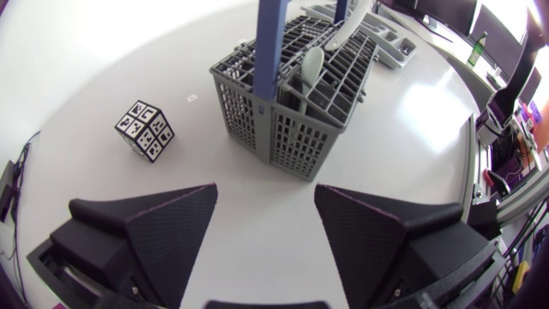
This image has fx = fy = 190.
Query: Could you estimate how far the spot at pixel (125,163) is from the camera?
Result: ~257 millimetres
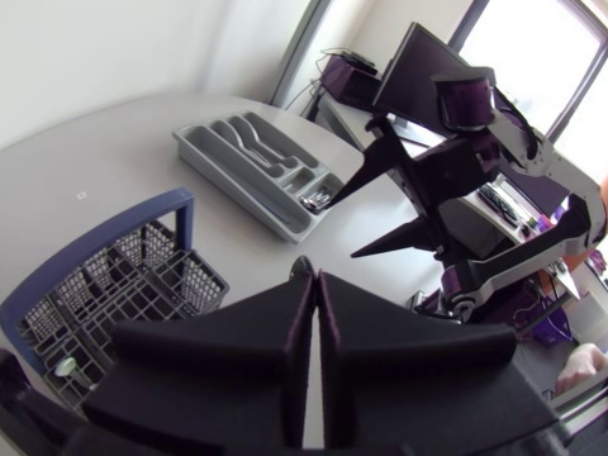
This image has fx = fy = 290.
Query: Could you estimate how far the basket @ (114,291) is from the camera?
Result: ~236 millimetres
